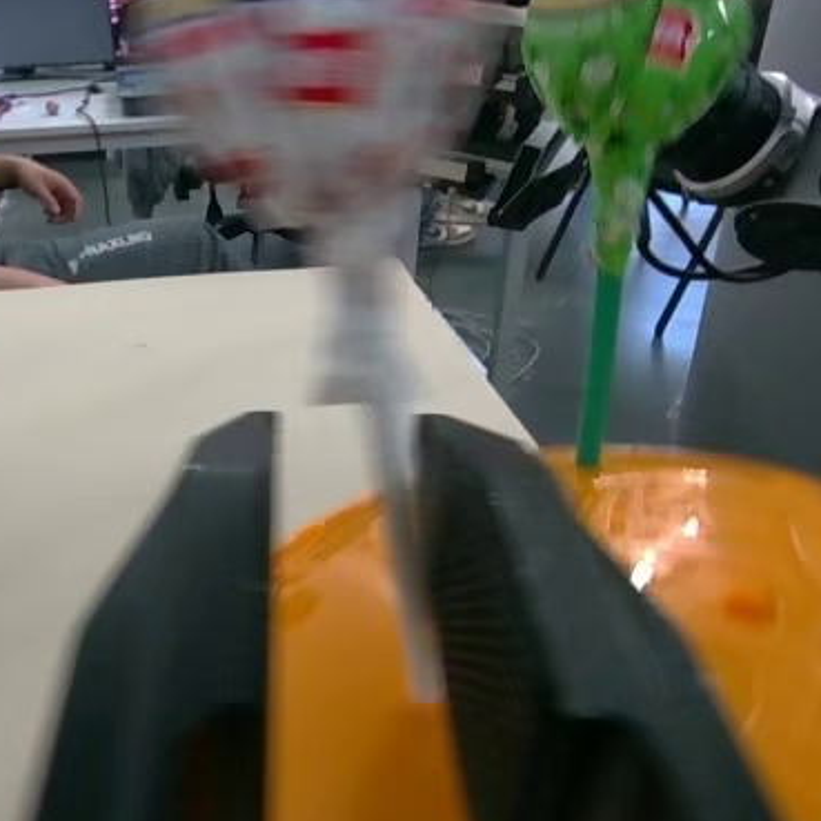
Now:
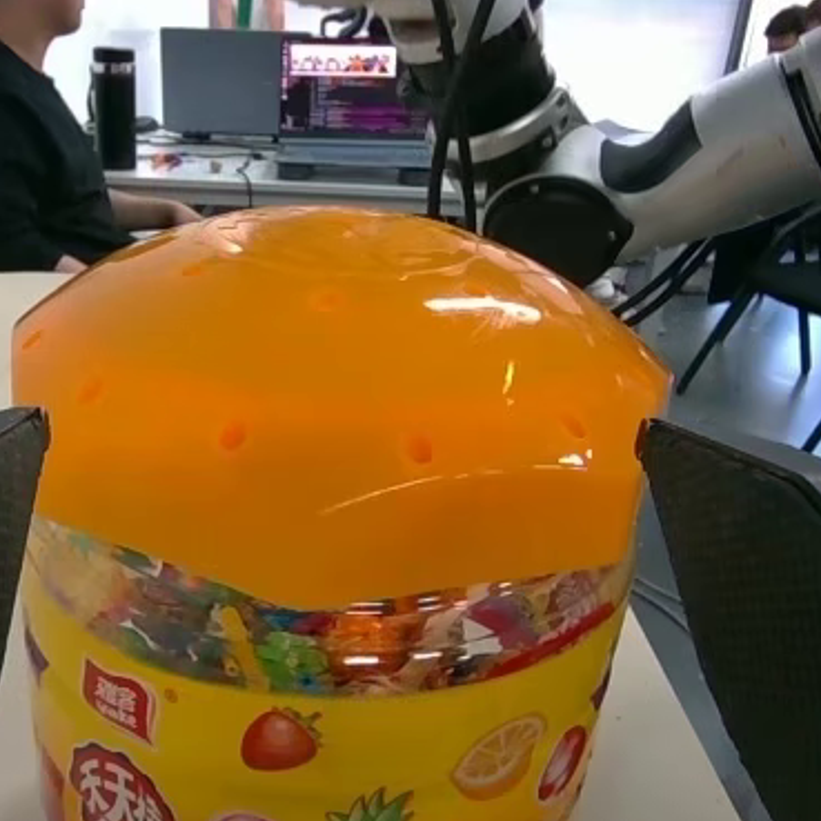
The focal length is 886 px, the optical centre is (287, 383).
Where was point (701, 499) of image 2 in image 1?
on the gripper
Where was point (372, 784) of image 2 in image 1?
out of view
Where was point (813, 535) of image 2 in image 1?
on the gripper
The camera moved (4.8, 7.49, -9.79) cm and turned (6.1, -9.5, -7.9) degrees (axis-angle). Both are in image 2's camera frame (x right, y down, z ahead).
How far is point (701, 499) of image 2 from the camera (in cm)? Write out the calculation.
In image 1: it moves with the camera, so can't triangulate
Depth ≈ 9.0 cm
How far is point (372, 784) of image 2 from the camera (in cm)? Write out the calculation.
In image 1: out of view, so can't triangulate
Depth ≈ 13.9 cm
